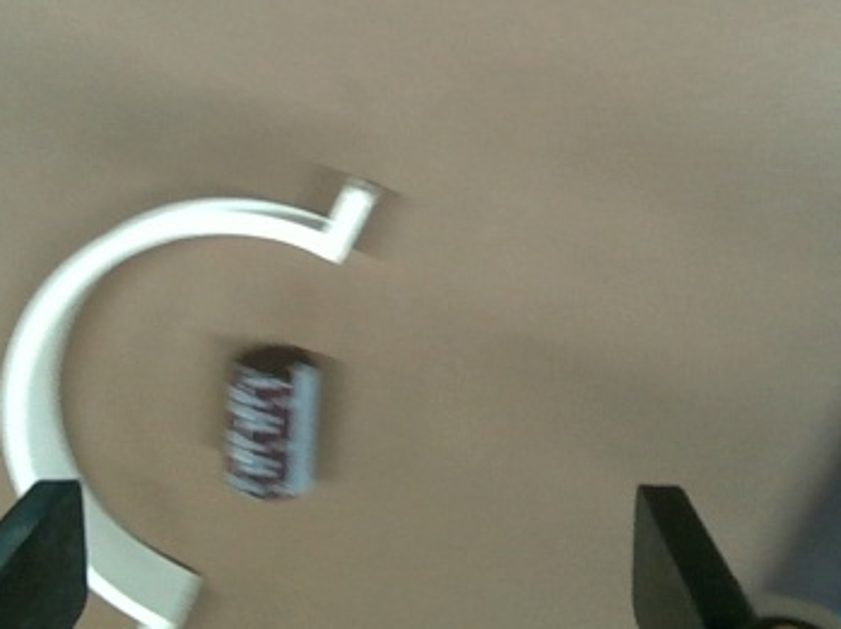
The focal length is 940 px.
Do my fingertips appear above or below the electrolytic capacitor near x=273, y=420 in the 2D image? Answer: In the 2D image, the fingertips are below the electrolytic capacitor near x=273, y=420.
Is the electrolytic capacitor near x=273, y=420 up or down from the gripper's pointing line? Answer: Move down.
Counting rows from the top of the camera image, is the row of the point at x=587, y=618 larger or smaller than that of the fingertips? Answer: The row number is larger for the point at x=587, y=618.
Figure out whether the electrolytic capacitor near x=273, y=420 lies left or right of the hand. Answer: For the electrolytic capacitor near x=273, y=420, it's left.
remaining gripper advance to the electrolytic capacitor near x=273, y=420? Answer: About 15.0 cm along the axis.
